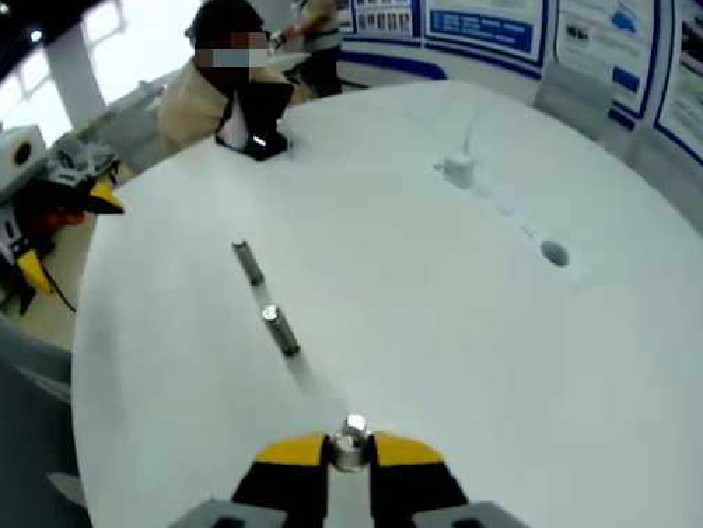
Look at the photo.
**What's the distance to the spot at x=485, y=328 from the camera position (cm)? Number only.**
23.6

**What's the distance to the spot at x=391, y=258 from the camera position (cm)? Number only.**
29.8

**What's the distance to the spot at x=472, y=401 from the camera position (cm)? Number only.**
19.5

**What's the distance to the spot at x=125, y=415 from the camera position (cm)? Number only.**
19.4

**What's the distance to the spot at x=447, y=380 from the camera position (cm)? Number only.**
20.9

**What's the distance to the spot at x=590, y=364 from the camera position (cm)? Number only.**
19.6

